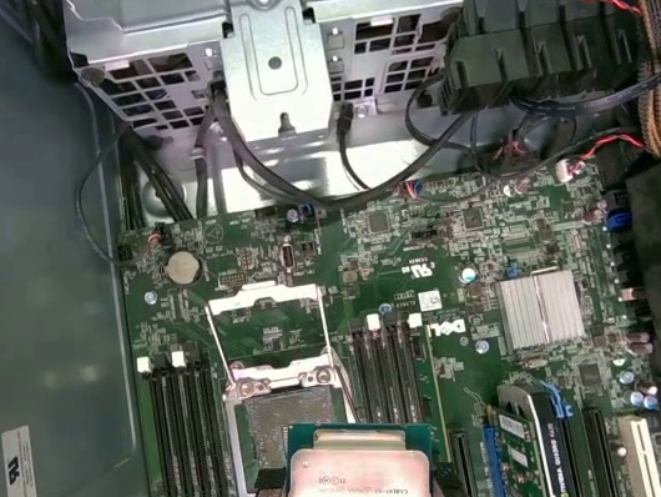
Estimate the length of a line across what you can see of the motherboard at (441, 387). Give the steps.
Real size ≈ 30.7 cm
Edge pixels: (140, 422), (647, 364)
Apparent size = sqrt((647 - 140)^2 + (422 - 364)^2) = 510 px
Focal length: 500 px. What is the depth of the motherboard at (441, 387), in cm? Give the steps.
Depth = focal length * real size / apparent size = 500 * 30.7 / 510 = 30.1 cm
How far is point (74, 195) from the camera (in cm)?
26.8
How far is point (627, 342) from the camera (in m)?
0.30
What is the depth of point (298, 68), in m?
0.23
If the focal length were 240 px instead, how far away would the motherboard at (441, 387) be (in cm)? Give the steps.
Depth = focal length * real size / apparent size = 240 * 30.7 / 510 = 14.4 cm
